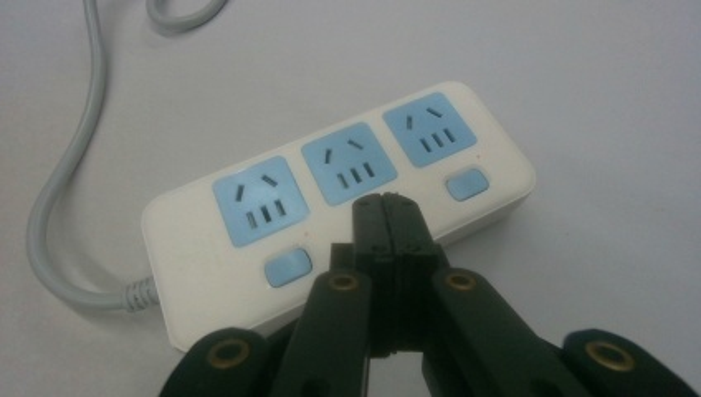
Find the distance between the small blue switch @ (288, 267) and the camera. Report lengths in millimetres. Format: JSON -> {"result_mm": 142}
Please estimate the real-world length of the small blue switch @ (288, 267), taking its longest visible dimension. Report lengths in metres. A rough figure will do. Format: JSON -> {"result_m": 0.02}
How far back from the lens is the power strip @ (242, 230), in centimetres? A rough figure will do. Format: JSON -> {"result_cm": 15}
